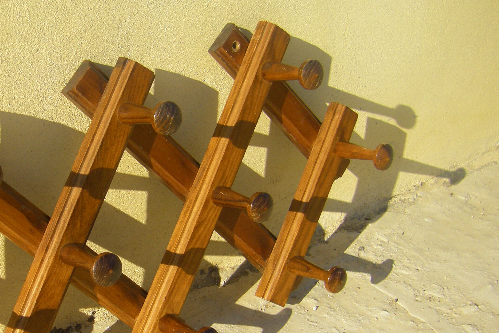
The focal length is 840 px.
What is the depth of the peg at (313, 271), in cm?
83.3
